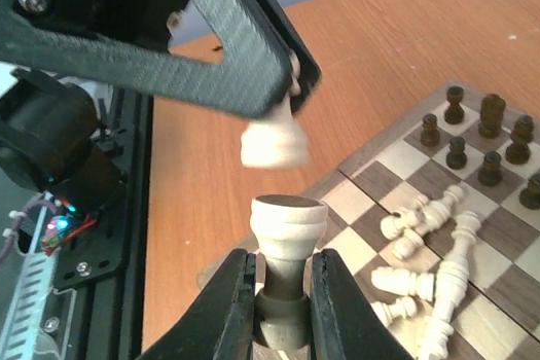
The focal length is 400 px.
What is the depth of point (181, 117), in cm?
49.0
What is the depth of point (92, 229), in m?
0.39
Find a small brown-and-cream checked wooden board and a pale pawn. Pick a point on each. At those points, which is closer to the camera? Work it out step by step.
Small brown-and-cream checked wooden board: at (533, 315), depth ≈ 23.1 cm
Pale pawn: at (387, 279), depth ≈ 25.4 cm
Depths: 23.1 < 25.4
Closer: small brown-and-cream checked wooden board
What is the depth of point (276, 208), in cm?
8.3
